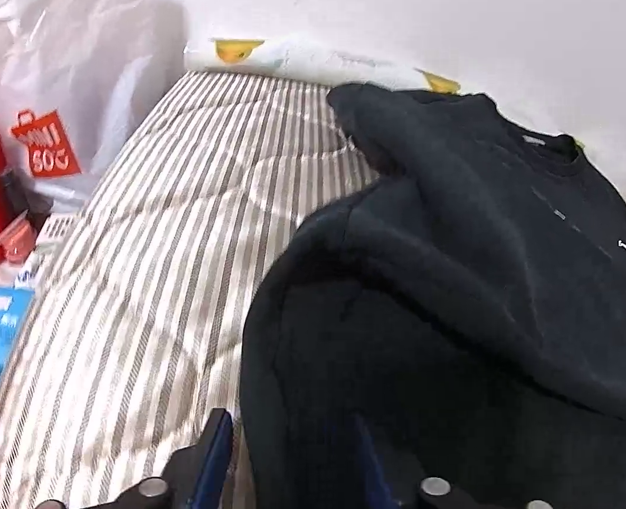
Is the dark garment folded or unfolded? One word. Unfolded
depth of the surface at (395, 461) 82 millimetres.
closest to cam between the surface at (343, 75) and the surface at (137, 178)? The surface at (137, 178).
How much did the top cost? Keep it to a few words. Can't tell from the photo.
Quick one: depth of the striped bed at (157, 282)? 167 millimetres.
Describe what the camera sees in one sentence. A black long-sleeved top lies spread out on a striped quilted mattress against a white wall, with a white plastic bag with a red print at the left and the gripper's tips at the bottom.
